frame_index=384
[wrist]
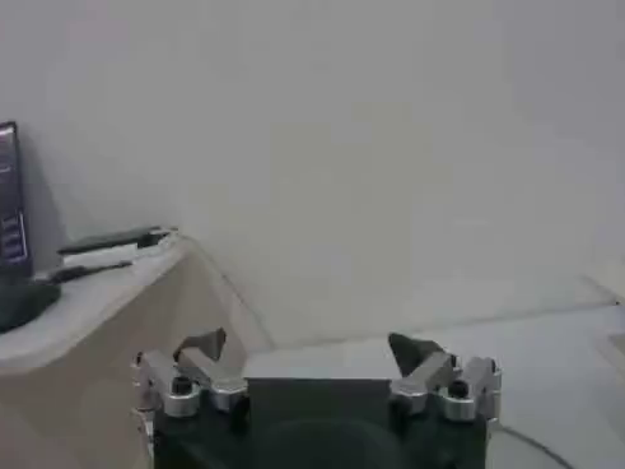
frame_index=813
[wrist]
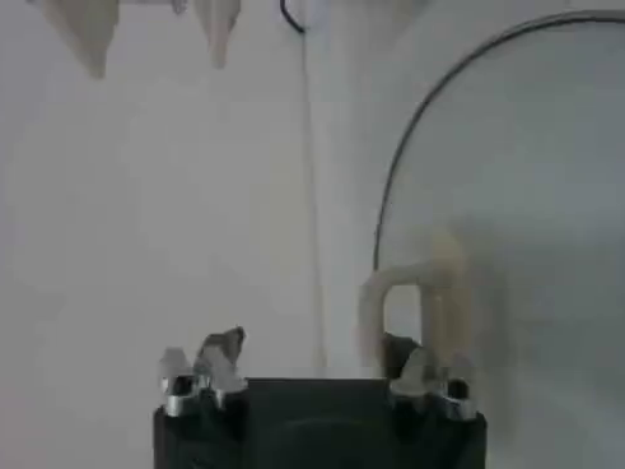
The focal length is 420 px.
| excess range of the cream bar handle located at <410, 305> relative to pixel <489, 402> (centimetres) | 8.3 |
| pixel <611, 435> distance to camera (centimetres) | 16.2 |
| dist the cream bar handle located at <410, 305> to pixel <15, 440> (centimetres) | 49.1 |
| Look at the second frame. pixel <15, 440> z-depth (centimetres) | 47.3 |
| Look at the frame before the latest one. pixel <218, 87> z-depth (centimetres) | 62.3 |
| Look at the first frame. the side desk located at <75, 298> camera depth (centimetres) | 47.4 |
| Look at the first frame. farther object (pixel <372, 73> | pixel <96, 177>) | pixel <96, 177> |
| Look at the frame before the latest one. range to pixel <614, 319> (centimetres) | 58.1 |
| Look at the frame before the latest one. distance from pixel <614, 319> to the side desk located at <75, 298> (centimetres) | 68.8 |
